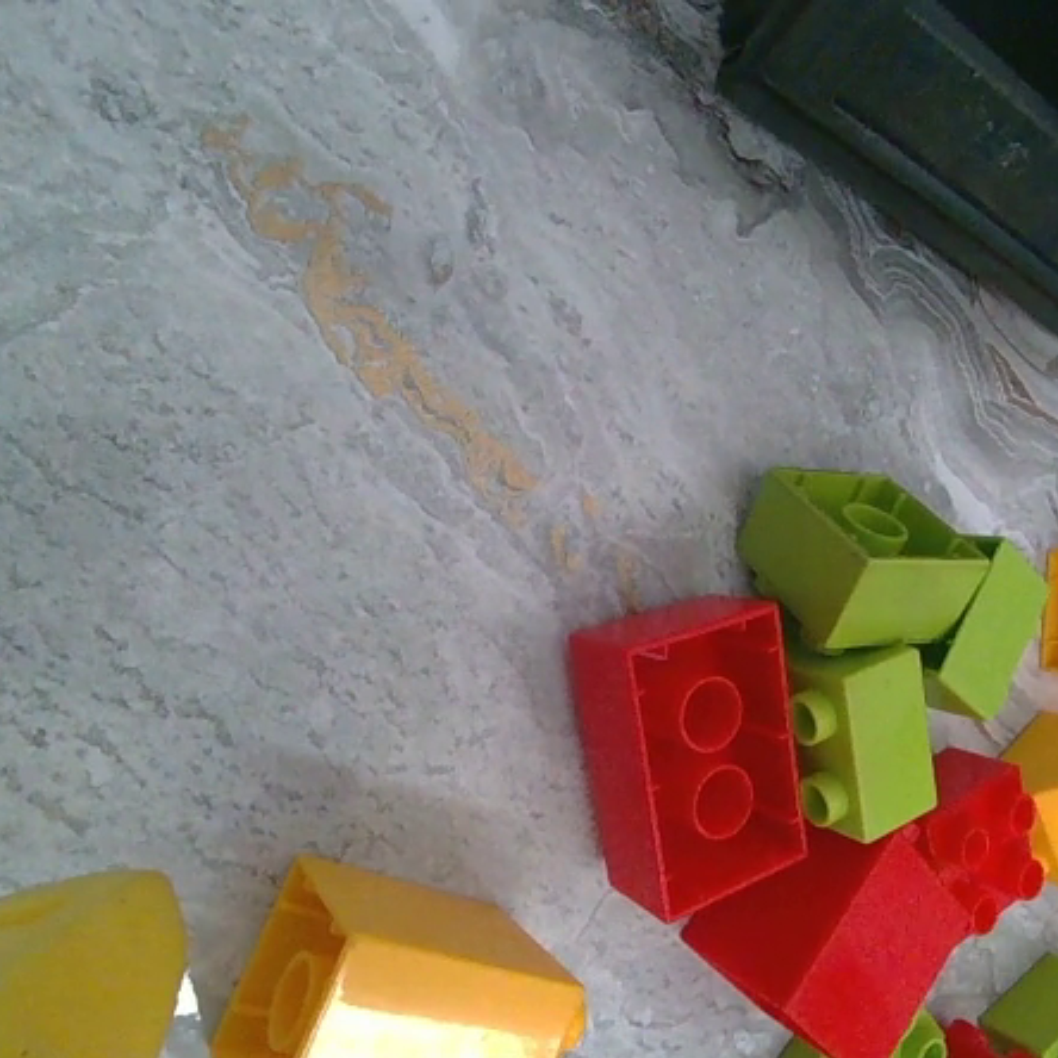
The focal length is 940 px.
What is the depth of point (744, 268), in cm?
18.2
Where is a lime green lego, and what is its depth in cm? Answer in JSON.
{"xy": [868, 570], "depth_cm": 15.7}
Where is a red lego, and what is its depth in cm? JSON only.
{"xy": [682, 704], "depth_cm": 15.4}
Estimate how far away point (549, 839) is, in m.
0.168
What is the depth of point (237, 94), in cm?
13.2
